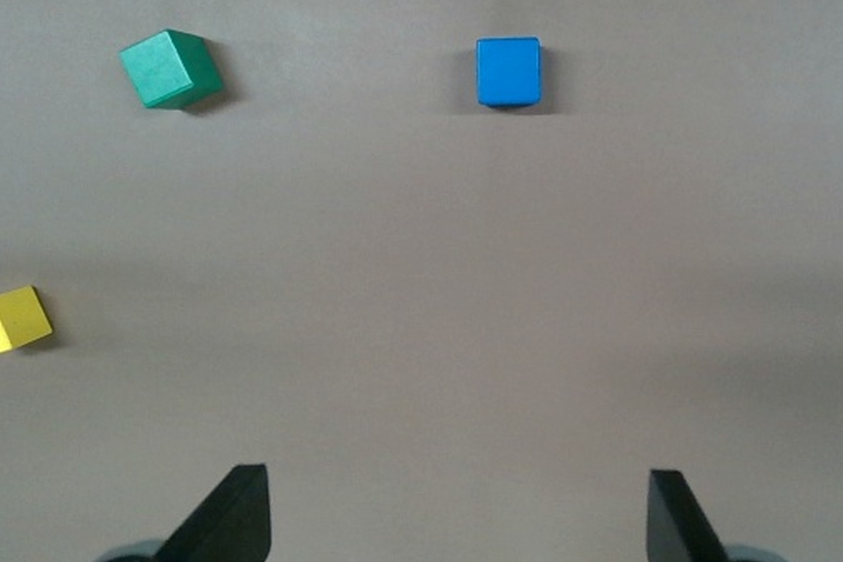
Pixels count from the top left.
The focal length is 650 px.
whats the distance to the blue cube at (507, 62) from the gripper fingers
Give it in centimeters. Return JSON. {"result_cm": 38.9}
